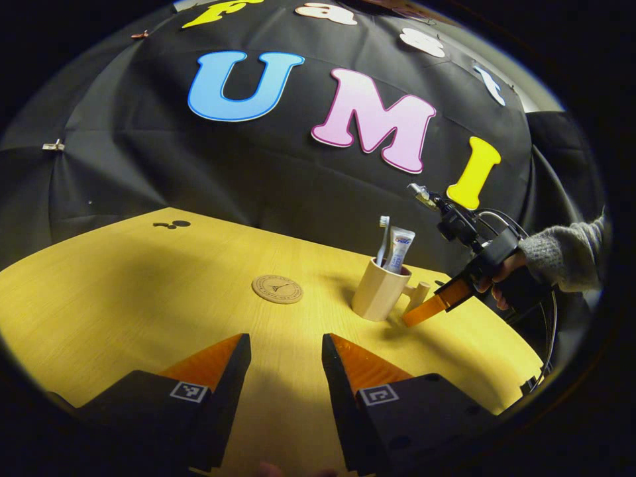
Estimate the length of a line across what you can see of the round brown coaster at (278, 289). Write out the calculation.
Actual size ≈ 9.0 cm
Opposite edges: (251, 284), (301, 294)
Apparent size = √((301 − 251)² + (294 − 284)²) = 51 px
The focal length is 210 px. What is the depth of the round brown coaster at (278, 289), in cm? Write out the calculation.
Depth = focal length × actual size / apparent size = 210 × 9.0 / 51 = 37.1 cm
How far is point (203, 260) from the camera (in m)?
0.39
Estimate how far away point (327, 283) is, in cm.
43.2
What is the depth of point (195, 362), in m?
0.09
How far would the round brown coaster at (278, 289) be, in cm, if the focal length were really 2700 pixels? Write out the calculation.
Depth = focal length × actual size / apparent size = 2700 × 9.0 / 51 = 476.5 cm
